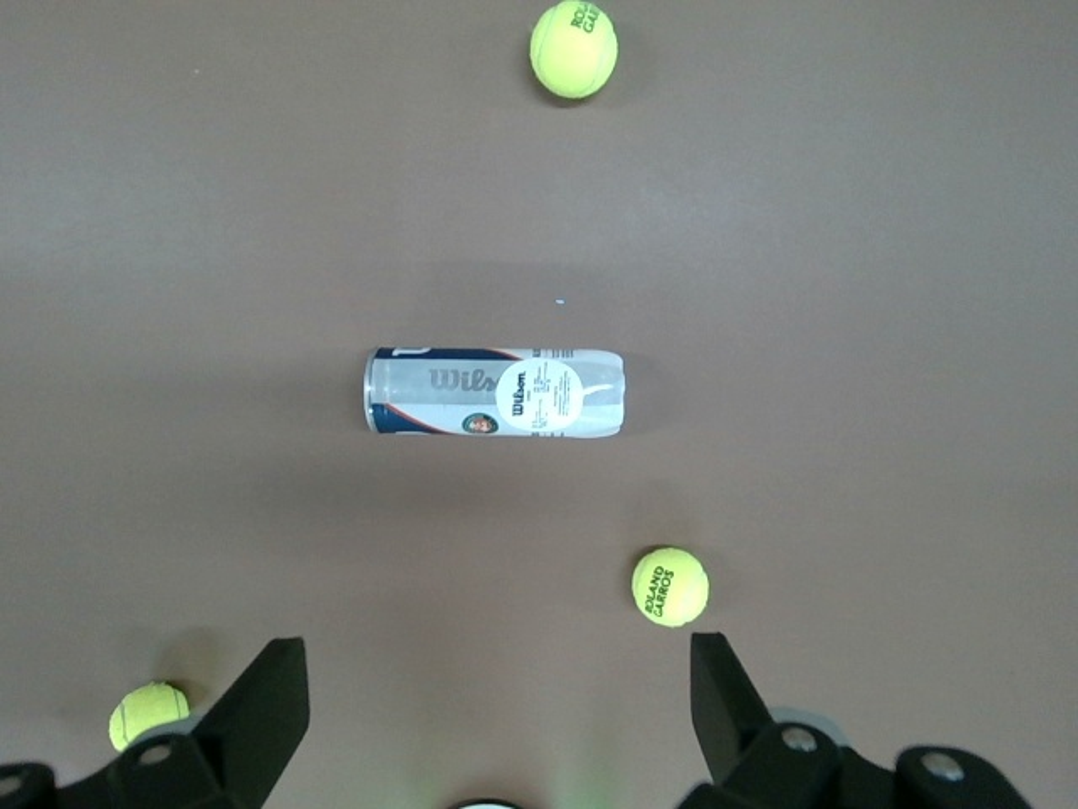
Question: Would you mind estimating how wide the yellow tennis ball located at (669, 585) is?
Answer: Roughly 6.7 cm.

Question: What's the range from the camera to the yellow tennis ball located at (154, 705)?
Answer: Somewhere near 62.1 cm.

